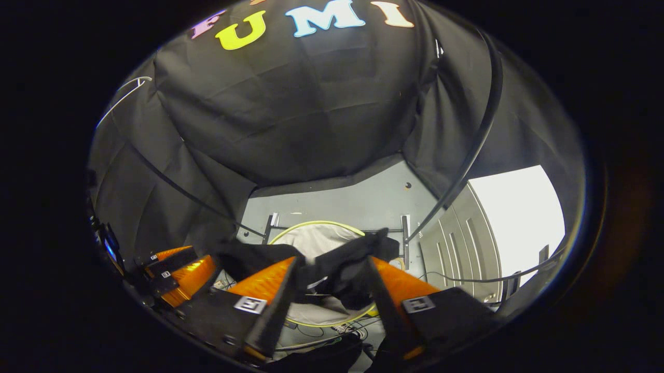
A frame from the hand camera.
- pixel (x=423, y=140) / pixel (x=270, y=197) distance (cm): 116
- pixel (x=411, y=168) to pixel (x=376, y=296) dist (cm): 115
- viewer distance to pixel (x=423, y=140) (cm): 91
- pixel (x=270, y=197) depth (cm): 117
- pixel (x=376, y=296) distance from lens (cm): 9
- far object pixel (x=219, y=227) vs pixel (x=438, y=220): pixel (x=219, y=227)
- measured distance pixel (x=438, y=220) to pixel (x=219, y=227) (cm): 116
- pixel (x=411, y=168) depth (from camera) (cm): 109
